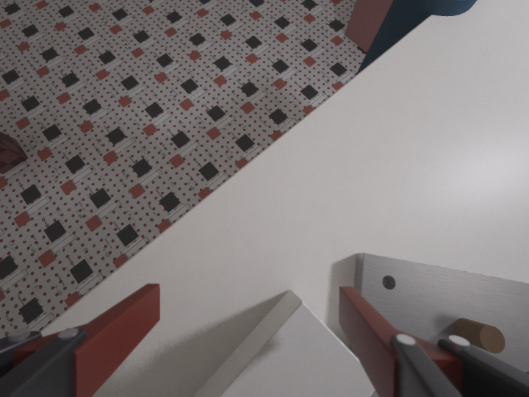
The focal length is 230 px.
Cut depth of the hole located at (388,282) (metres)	0.01 m
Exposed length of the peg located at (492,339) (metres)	0.02 m
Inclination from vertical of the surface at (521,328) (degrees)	90 degrees
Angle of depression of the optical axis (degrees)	74 degrees
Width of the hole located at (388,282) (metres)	0.01 m
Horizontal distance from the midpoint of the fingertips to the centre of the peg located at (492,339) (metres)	0.16 m
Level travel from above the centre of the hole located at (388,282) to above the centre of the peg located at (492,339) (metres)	0.06 m
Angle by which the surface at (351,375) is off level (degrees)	0 degrees
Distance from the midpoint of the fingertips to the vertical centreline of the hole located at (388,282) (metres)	0.11 m
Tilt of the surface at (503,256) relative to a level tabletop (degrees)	0 degrees
